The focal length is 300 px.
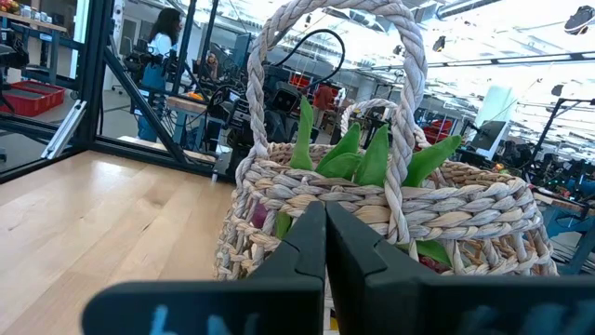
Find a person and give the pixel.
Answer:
(166,37)

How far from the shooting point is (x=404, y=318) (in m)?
0.05

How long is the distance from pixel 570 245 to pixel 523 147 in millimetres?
1272

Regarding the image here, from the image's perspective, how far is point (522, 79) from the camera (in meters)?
4.13

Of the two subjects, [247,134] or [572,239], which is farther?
[572,239]

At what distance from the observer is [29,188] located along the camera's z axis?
1.591ft

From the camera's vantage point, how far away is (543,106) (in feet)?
13.04

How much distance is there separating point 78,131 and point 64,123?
5.8 centimetres

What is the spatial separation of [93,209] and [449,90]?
201.03 inches

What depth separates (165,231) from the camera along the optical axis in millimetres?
482

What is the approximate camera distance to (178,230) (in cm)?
49.6

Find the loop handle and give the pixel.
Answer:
[410,64]

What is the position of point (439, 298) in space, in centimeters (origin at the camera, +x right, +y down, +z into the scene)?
(1.8, 1.6, 3.7)

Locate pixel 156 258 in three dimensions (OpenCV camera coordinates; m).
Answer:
(-0.191, 0.128, 0.410)

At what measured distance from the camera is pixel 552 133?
3593mm

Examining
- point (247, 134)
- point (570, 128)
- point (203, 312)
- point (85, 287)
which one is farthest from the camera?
point (570, 128)

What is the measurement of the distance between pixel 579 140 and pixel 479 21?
81.69 inches

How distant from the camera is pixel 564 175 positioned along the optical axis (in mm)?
3256

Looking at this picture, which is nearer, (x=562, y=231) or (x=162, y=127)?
(x=162, y=127)
